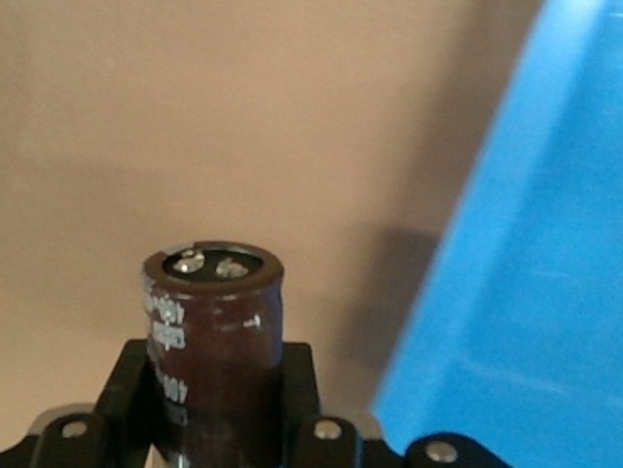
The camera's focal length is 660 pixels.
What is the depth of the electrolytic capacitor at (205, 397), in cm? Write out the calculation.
Real span ≈ 2.5 cm
Opposite edges: (161, 397), (281, 397)
Apparent span = 281 − 161 = 120 px
Depth = focal length × real span / apparent span = 660 × 2.5 / 120 = 13.8 cm
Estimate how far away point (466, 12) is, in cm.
19.4
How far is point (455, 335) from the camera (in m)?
0.18
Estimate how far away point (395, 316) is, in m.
0.22
